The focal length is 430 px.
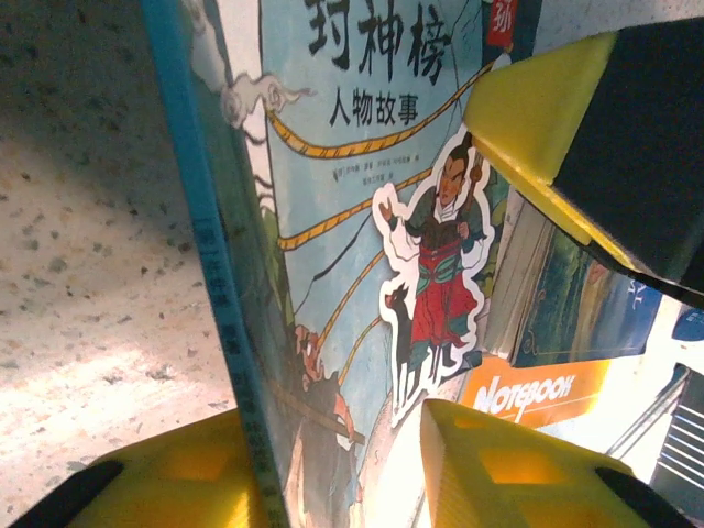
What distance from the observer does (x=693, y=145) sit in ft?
0.298

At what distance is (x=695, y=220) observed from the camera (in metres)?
0.092

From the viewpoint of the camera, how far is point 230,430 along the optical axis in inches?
2.92

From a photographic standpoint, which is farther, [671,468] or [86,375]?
[671,468]

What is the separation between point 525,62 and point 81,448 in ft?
0.514

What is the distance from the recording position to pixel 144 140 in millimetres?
102

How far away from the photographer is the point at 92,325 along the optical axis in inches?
4.25

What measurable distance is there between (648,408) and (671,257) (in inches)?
20.49

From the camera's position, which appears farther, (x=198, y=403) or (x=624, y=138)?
(x=198, y=403)

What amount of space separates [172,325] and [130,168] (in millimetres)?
44

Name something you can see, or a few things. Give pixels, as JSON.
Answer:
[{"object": "storybook", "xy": [374, 208]}]

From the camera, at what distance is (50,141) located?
3.58 inches

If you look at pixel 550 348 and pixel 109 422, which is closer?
pixel 109 422

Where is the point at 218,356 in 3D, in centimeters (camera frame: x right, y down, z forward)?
(-4.1, 2.9, 13.2)

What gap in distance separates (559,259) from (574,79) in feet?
0.424

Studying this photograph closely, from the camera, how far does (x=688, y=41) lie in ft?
0.293

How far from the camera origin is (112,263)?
10.6cm

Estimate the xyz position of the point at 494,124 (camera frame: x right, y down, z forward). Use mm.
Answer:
(39, -38, 115)
